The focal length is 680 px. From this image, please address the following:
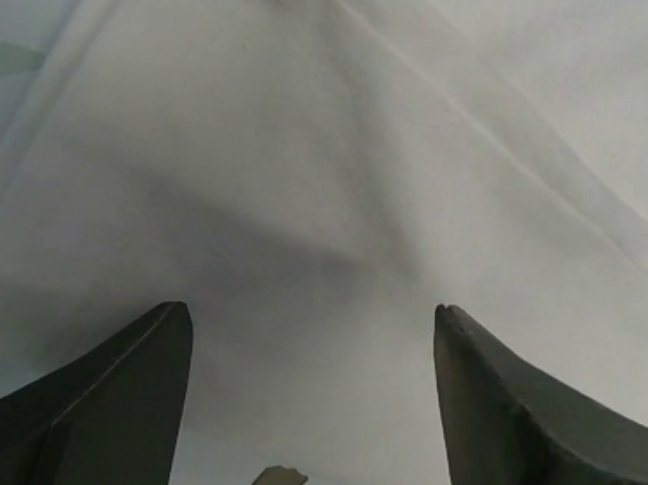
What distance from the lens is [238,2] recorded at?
0.141m

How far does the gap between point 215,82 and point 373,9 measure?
0.040m

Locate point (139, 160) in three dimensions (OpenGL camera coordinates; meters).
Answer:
(-0.039, 0.018, -0.144)

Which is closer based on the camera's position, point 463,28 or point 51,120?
point 51,120

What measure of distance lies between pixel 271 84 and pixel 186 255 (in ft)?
0.141

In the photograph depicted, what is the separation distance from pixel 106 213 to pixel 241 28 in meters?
0.049

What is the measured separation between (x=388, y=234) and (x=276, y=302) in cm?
3.3

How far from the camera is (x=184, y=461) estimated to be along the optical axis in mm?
169

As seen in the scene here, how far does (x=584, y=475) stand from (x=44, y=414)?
66 mm

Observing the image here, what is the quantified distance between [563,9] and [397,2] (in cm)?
4.8

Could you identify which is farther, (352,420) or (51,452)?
(352,420)

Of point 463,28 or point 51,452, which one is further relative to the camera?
point 463,28

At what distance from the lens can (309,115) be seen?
154 millimetres

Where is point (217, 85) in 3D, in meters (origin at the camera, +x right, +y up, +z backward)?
(-0.023, 0.034, -0.145)

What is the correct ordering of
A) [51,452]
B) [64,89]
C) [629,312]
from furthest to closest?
[629,312]
[64,89]
[51,452]

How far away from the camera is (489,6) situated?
16.2 cm

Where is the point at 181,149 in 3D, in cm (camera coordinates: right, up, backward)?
(-3.1, 2.0, -14.6)

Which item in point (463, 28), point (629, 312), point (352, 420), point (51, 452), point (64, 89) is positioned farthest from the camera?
point (629, 312)

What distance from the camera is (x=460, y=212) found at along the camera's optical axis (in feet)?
0.578

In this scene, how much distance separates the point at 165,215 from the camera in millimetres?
149

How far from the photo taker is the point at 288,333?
0.554ft

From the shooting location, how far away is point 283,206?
15.8 cm

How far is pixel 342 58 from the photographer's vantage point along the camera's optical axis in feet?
0.501
